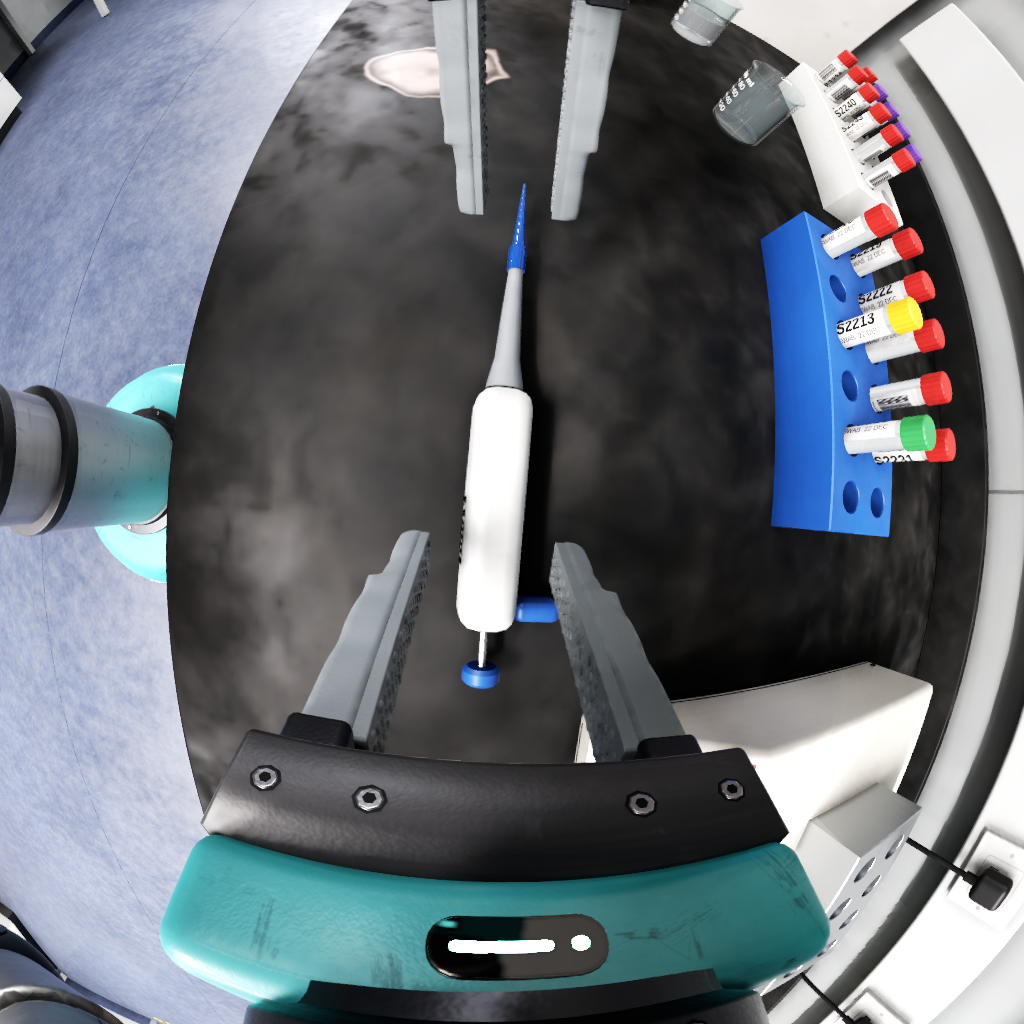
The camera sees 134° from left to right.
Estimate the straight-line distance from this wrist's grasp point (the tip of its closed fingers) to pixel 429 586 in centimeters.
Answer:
5.4

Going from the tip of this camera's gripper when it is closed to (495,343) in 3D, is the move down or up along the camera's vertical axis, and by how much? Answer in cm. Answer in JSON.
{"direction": "up", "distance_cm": 10.2}

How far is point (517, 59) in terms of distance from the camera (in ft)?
0.67

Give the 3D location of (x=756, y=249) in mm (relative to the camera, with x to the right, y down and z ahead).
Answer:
(178, -191, 244)

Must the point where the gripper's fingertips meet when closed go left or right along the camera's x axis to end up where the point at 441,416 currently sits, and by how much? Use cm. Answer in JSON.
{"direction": "left", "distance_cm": 2.6}

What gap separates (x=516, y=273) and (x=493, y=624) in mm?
165

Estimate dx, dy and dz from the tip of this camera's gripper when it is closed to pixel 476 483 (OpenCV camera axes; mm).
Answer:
(-7, -29, 17)

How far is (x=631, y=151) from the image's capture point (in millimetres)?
222

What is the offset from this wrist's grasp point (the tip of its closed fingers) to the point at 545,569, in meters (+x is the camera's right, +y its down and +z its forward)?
(0.025, 0.012, 0.051)

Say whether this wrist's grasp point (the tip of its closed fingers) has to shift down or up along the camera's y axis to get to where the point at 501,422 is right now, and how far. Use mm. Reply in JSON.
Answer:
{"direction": "up", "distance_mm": 55}

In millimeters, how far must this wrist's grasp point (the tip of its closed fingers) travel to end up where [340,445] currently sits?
92

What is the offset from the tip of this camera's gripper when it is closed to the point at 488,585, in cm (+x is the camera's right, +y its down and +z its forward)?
(-0.2, 1.4, 1.7)

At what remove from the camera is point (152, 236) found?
2.576 ft

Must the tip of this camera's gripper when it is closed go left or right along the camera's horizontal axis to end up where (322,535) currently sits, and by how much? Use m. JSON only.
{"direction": "left", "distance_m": 0.082}

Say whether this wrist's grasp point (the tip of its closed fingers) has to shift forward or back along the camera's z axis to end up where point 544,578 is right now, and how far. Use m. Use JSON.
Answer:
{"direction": "forward", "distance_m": 0.051}

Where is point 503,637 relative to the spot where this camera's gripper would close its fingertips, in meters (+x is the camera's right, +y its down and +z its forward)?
(0.004, 0.046, 0.047)

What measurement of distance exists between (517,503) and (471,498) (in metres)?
0.02

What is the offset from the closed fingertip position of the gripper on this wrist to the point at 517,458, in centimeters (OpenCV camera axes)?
(1.0, -4.0, 1.8)

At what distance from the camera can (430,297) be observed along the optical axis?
0.20 meters
